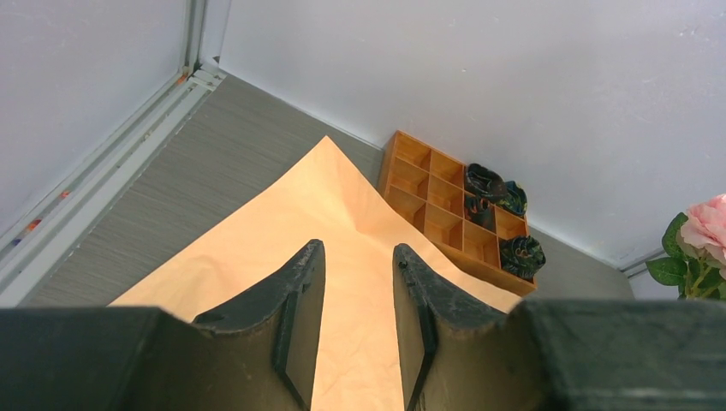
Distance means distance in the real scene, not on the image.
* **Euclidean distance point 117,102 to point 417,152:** 57 centimetres
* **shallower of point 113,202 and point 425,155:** point 113,202
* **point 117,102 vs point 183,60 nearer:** point 117,102
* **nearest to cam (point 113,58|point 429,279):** point 429,279
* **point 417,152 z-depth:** 82 centimetres
